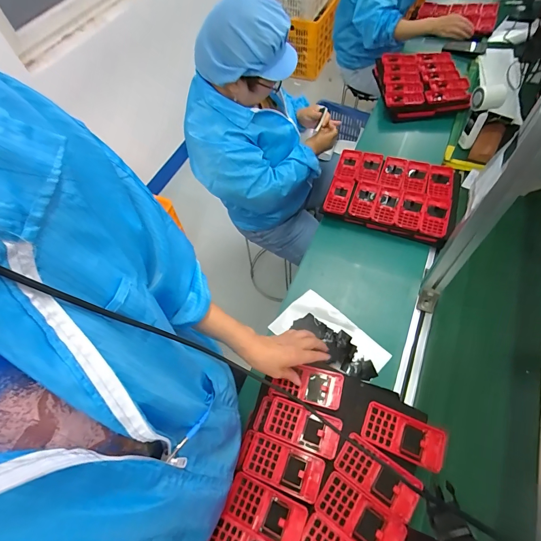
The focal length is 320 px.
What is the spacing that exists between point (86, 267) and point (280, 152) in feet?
2.701

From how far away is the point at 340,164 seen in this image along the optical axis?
1.014 meters

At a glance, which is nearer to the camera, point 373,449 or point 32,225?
point 32,225

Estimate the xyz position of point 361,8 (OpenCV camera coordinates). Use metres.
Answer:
(0.406, -1.165, 1.442)

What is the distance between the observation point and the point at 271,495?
1.667 feet

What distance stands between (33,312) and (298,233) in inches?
40.69

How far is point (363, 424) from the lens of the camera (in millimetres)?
548

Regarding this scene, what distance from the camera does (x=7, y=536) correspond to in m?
0.204

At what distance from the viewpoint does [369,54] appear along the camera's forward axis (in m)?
1.616

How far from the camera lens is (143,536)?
12.77 inches

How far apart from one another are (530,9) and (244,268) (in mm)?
1925

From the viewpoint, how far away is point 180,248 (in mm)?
458

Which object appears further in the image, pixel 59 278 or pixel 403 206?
pixel 403 206

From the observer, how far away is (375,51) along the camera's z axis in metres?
1.564

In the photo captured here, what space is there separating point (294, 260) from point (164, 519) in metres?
0.930

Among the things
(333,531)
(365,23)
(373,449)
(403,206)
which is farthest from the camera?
(365,23)

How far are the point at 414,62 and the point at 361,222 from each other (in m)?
0.874

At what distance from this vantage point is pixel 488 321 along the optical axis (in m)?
0.800

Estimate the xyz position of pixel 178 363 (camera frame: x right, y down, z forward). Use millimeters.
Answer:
(-102, 103, 361)

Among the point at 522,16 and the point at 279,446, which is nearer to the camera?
the point at 279,446

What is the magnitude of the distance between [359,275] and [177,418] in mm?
634

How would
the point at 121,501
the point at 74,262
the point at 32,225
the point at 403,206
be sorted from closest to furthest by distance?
1. the point at 32,225
2. the point at 74,262
3. the point at 121,501
4. the point at 403,206

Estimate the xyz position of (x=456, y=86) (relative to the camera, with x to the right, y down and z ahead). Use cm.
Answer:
(68.3, -67.9, 119.4)
